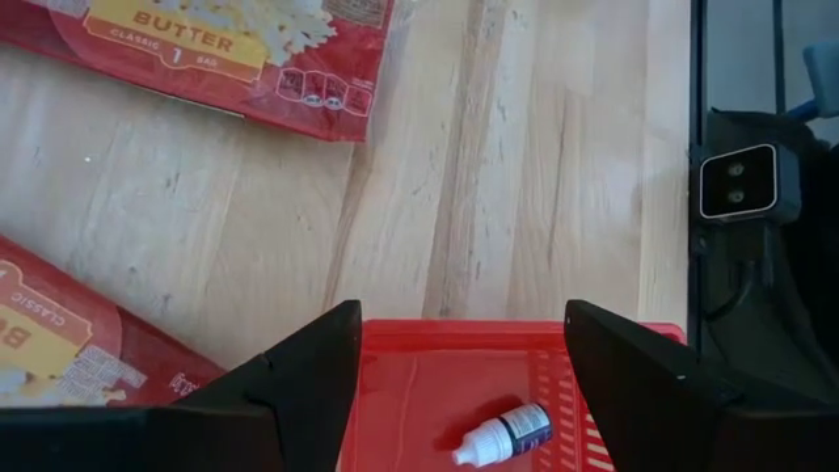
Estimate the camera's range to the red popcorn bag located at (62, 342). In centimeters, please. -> 13.3
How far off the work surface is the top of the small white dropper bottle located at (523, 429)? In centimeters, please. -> 2.1
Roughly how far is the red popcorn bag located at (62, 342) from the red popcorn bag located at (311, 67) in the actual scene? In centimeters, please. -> 13.3
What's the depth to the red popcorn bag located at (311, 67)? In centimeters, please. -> 17.9
